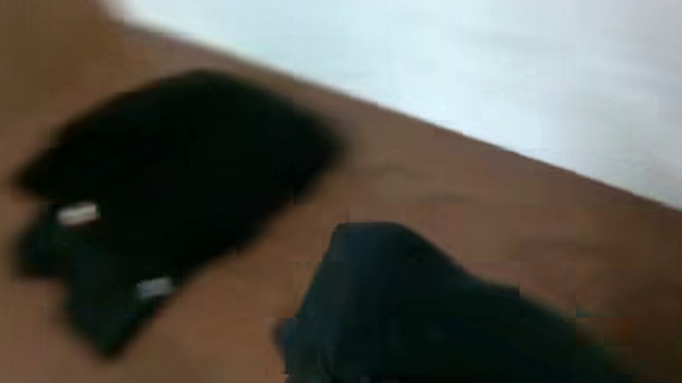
I want to know how far the black fabric at [198, 150] is from the camera. -> 604 mm
how long is the thing, the black fabric at [198, 150] -> 318 mm
